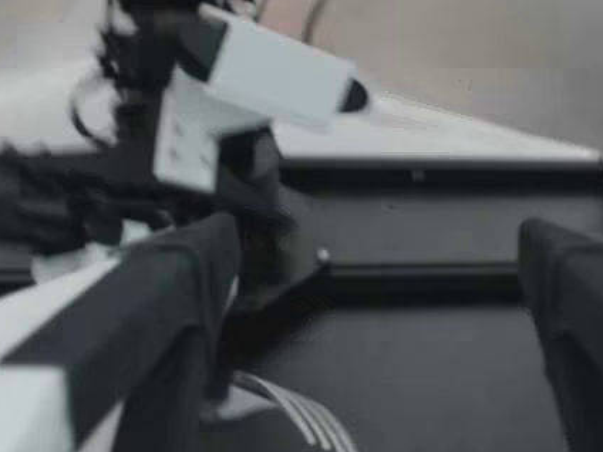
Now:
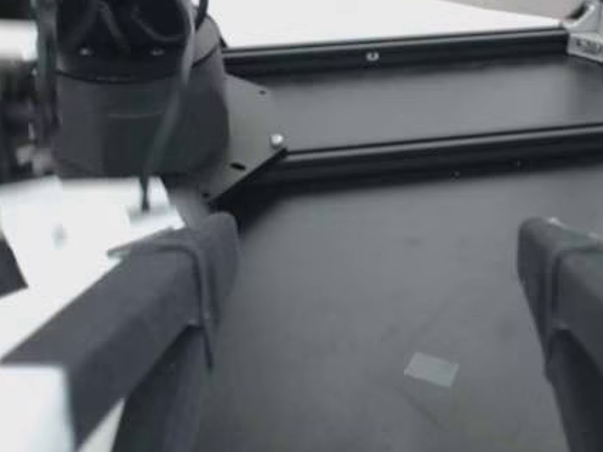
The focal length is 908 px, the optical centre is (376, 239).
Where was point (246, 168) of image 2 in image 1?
[291, 281]
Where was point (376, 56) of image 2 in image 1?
[421, 175]
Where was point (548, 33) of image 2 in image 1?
[587, 167]
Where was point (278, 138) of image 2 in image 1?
[323, 253]
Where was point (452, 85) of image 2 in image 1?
[493, 211]
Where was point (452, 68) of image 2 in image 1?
[494, 194]
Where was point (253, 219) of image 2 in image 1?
[294, 331]
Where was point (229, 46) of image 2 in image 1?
[283, 153]
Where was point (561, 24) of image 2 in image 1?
[600, 159]
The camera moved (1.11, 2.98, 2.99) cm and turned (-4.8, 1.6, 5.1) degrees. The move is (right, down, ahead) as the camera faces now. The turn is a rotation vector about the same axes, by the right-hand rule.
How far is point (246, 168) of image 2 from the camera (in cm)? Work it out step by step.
In image 1: (291, 281)
Lens distortion: small
Corrected for the turn = (291, 281) rotated by (4.8, -1.6, -5.1) degrees = (266, 214)
Disparity in y = 214 - 168 = 46 px
Pixels from centre = 214 - 239 = -25 px
Depth = (focal length * move down - pixels from centre * move ahead) / disparity = (908 * 2.98 - (-25) * 2.99) / 46 = (2705.84 - (-74.75)) / 46 = 2780.59 / 46 = 60.4 cm
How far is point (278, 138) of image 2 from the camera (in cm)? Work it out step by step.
In image 1: (323, 253)
Lens distortion: small
Corrected for the turn = (323, 253) rotated by (4.8, -1.6, -5.1) degrees = (295, 183)
Disparity in y = 183 - 138 = 45 px
Pixels from centre = 183 - 239 = -56 px
Depth = (focal length * move down - pixels from centre * move ahead) / disparity = (908 * 2.98 - (-56) * 2.99) / 45 = (2705.84 - (-167.44)) / 45 = 2873.28 / 45 = 63.9 cm
